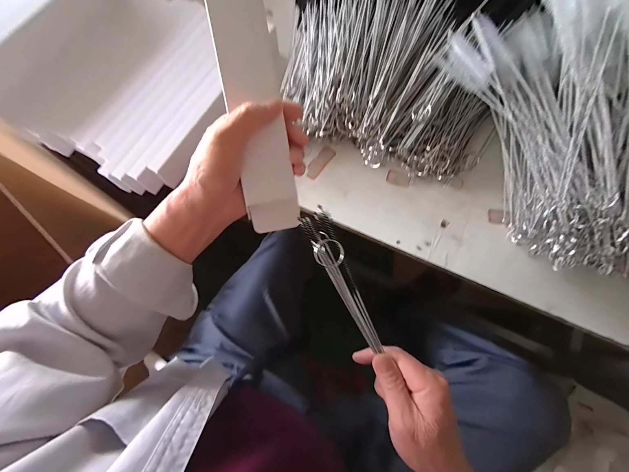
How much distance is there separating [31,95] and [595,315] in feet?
2.928

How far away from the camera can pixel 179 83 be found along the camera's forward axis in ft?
1.396

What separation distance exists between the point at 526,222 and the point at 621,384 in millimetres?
852

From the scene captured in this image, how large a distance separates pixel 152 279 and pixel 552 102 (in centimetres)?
51.6

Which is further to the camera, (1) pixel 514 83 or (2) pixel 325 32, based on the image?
(2) pixel 325 32

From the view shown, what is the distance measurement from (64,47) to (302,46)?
38.8cm

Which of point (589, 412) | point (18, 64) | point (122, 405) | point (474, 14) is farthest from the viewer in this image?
point (589, 412)

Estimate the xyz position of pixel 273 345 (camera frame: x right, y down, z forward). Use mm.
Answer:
(-69, 182, 465)

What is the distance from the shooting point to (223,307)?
50.0 cm

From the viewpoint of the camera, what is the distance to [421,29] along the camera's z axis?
39.7 cm

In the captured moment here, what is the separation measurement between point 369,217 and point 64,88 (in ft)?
1.868

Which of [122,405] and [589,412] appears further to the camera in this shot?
[589,412]

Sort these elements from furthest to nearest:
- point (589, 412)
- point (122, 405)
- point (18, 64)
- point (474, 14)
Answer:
1. point (589, 412)
2. point (18, 64)
3. point (474, 14)
4. point (122, 405)

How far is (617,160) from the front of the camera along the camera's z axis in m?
0.314

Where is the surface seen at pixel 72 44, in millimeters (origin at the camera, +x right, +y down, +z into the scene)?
(-400, -317, 462)

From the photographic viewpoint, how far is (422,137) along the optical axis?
16.15 inches

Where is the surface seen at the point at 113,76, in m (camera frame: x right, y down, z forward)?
(-0.374, -0.296, 0.519)

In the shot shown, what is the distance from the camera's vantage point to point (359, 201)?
431 mm

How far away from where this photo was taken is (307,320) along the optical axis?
55.4cm

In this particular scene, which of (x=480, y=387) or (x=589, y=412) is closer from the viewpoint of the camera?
(x=480, y=387)

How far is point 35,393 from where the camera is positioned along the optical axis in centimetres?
20.7

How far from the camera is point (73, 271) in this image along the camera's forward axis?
273mm

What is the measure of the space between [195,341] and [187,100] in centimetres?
39.2
